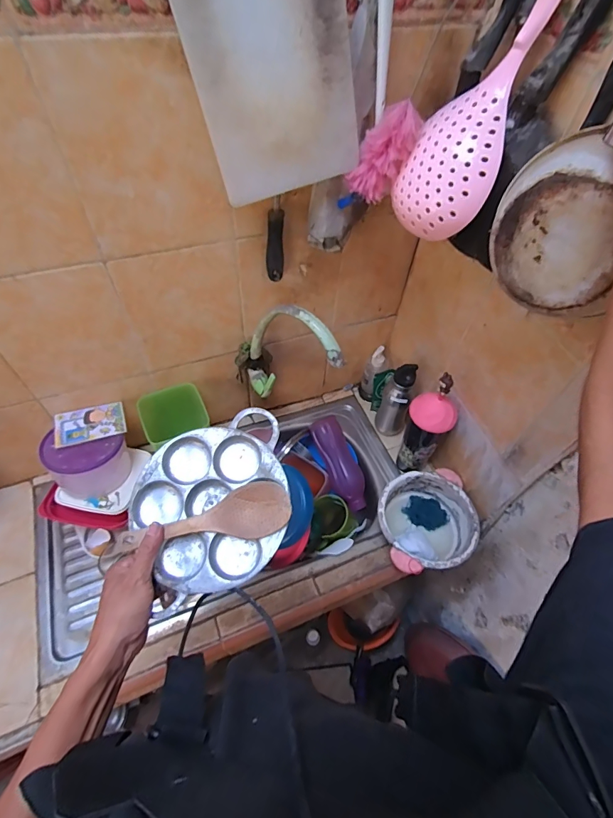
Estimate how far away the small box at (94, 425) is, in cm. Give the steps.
Edge pixels: (53, 432), (125, 417)
Physical size across the view ≈ 14.0 cm
Apparent size = sqrt((125 - 53)^2 + (432 - 417)^2) = 74 px
Focal length ≈ 400 px
Distance from the camera = focal length * physical size / apparent size = 400 * 14.0 / 74 = 75.7 cm
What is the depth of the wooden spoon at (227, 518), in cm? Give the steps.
Edge pixels: (98, 557), (281, 485)
Physical size across the view ≈ 23.0 cm
Apparent size = sqrt((281 - 98)^2 + (557 - 485)^2) = 197 px
Distance from the camera = focal length * physical size / apparent size = 400 * 23.0 / 197 = 46.7 cm
